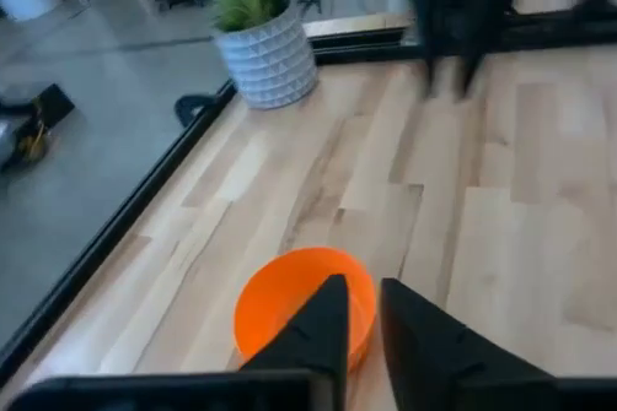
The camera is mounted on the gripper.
| the orange mini bowl seen at (282, 286) approach depth from fingertips | 0.229 m |
| the orange mini bowl seen at (282, 286) lateral position vs fingertips | left: 0.056 m |
